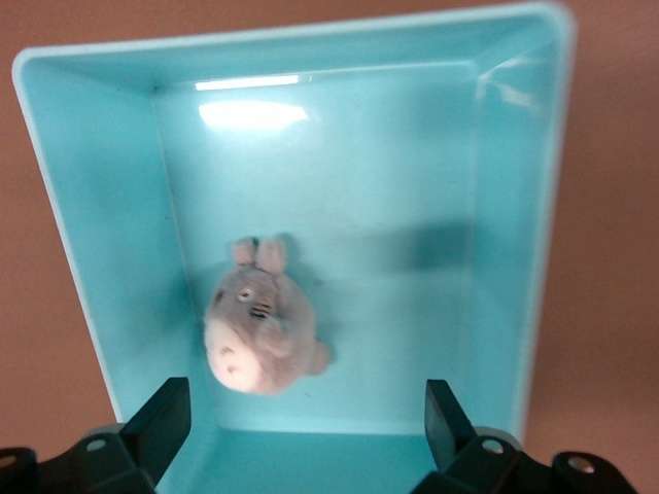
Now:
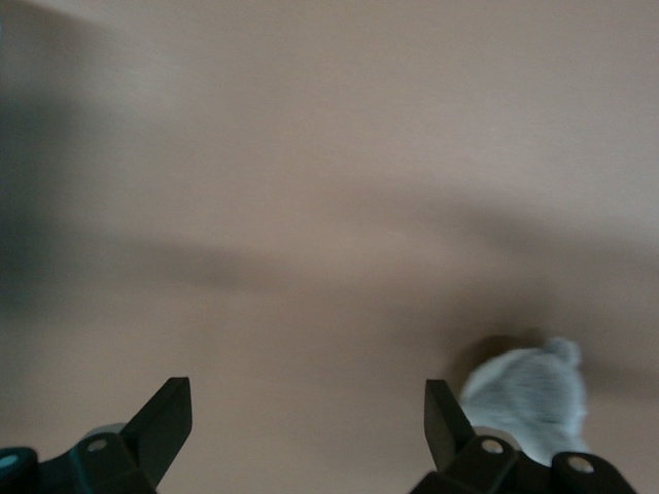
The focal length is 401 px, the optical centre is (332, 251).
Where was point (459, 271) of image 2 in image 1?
out of view
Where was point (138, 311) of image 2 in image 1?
[625, 301]
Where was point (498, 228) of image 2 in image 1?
out of view
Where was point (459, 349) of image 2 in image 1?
out of view
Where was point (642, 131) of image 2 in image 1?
out of view
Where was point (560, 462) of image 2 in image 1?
on the gripper
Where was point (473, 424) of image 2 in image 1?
on the gripper
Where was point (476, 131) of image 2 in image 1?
out of view
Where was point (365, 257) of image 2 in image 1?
out of view
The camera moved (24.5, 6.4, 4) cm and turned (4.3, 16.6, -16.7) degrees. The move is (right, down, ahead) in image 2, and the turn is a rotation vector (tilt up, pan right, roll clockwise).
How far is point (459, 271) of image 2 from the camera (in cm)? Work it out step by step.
Match in image 1: out of view, so can't triangulate
Estimated depth ≈ 30.7 cm
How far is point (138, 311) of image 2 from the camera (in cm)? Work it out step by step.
Match in image 1: (625, 301)
Lens distortion: small
Corrected for the turn = (625, 301) rotated by (-4.3, -16.6, 16.7) degrees = (453, 379)
Parallax in x = 453 - 138 = 315 px
Pixels from centre = 453 - 332 = 121 px
Depth = (focal length × move right - pixels from centre × move ahead) / parallax = (401 × 24.5 - 121 × 4) / 315 = (9824.5 - 484) / 315 = 9340.5 / 315 = 29.7 cm
